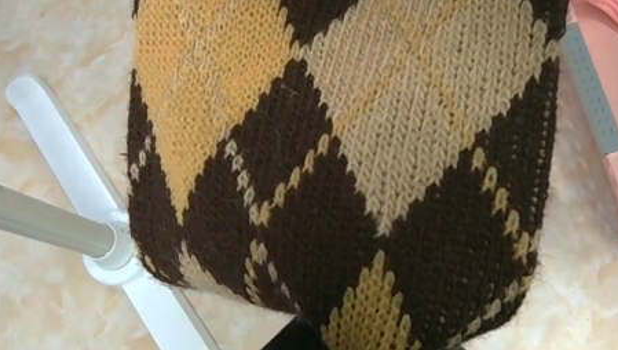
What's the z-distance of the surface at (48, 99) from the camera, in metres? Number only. 0.517
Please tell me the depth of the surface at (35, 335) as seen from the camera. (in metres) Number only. 0.485
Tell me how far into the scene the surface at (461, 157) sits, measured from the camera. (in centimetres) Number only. 7.8
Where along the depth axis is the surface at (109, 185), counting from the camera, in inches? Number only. 19.2
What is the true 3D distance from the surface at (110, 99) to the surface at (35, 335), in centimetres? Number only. 19.9
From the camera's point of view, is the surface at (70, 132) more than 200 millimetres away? Yes
